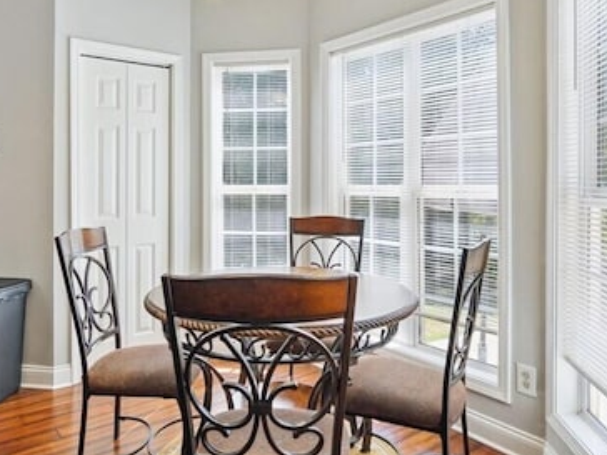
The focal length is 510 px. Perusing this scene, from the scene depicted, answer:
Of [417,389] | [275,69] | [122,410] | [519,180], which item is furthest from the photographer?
[275,69]

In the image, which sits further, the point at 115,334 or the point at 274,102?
the point at 274,102

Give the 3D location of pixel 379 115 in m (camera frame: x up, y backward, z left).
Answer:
(0.67, -3.00, -0.45)

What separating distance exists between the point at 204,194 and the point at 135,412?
1.46 metres

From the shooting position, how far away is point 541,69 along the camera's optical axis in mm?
2148

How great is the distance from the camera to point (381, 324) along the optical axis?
173 cm

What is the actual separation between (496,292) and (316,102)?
1614mm

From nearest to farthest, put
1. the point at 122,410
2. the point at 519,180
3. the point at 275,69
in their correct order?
the point at 519,180 < the point at 122,410 < the point at 275,69

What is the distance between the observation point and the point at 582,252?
1911 millimetres

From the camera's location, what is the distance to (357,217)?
10.5 ft

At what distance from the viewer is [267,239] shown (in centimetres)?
358

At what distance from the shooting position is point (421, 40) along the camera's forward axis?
2719 mm

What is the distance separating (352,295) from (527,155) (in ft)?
4.53

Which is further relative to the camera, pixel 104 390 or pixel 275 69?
pixel 275 69

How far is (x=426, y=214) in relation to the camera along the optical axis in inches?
110

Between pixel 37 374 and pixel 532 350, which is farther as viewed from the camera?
pixel 37 374

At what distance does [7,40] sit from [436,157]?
2.63 metres

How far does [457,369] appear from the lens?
1875 millimetres

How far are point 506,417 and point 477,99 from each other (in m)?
1.48

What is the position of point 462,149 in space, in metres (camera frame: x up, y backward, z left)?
(0.40, -2.58, -0.80)

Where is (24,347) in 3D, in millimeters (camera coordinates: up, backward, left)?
(-710, -3136, 1676)

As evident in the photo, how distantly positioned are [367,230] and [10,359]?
2192 millimetres

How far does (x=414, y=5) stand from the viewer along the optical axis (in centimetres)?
266
